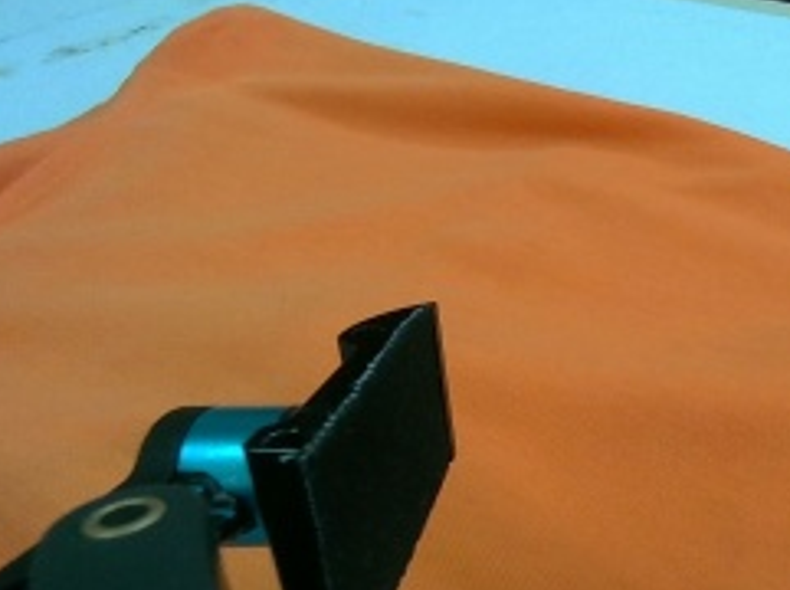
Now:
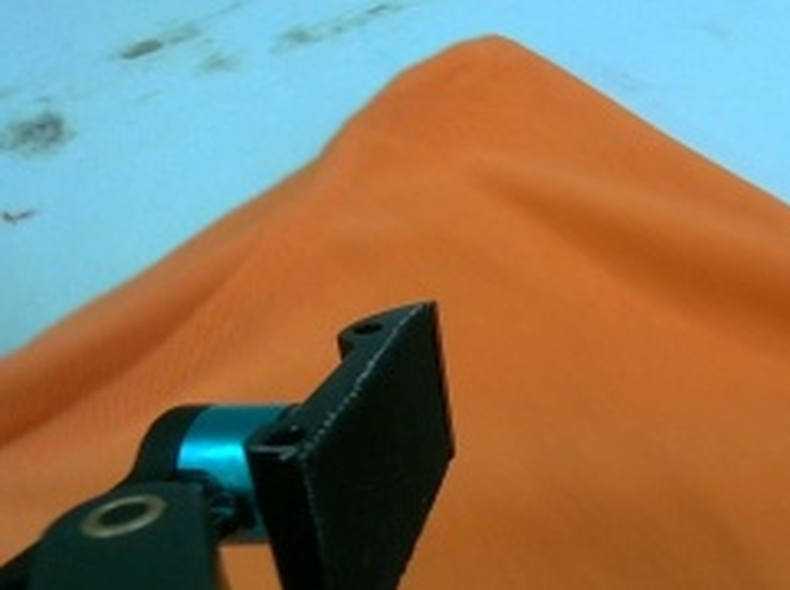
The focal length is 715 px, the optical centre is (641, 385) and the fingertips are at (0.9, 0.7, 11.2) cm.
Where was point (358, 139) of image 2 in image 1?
[145, 76]
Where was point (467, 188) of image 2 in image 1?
[259, 99]
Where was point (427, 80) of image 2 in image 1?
[196, 33]
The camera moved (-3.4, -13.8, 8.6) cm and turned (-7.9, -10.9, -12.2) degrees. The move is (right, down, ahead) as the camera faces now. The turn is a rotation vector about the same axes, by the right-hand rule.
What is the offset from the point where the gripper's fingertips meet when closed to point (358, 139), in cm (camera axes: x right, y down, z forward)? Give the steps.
Same point in image 1: (145, 76)
Lens distortion: small
Without the rotation = (145, 76) rotated by (7.9, 10.9, 12.2) degrees = (377, -95)
Parallax in y = -95 - 139 = -234 px
Pixels from centre = -95 - 385 = -480 px
Depth = (focal length * move down - pixels from centre * move ahead) / parallax = (715 * (-13.8) - (-480) * 8.6) / (-234) = (-9867 - (-4128)) / (-234) = -5739 / (-234) = 24.5 cm
Right of the camera = (x - centre x) * depth / focal length = (358 - 641) * 24.5 / 715 = -9.7 cm
Down from the camera = (y - centre y) * depth / focal length = (139 - 385) * 24.5 / 715 = -8.4 cm
From the fingertips = (right, down, depth) - fingertips = (-9.7, -8.4, 24.5) - (0.9, 0.7, 11.2) = (-10.6, -9.1, 13.3) cm
Is that point where the fingertips would close? no
